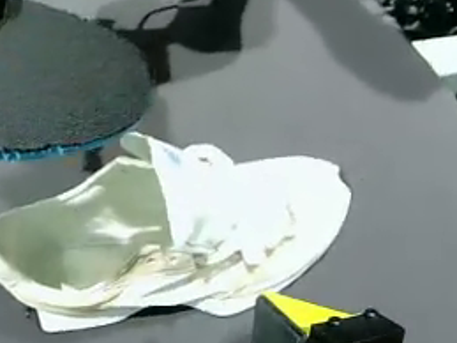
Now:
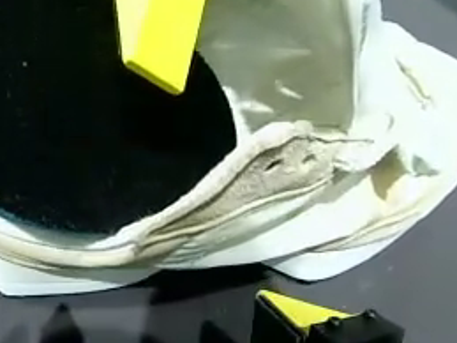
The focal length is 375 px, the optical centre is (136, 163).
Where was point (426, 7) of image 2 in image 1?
[343, 93]
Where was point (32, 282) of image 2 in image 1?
[64, 325]
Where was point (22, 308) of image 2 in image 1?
[59, 341]
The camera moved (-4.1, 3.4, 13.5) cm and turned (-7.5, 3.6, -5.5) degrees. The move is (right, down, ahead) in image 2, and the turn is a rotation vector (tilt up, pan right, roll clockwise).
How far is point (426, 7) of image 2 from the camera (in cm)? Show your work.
Match in image 1: (343, 93)
Lens distortion: too large to triangulate
Depth by eye ≈ 24.0 cm
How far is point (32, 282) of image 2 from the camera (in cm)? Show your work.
Match in image 1: (64, 325)
Lens distortion: too large to triangulate
Depth by eye ≈ 16.4 cm
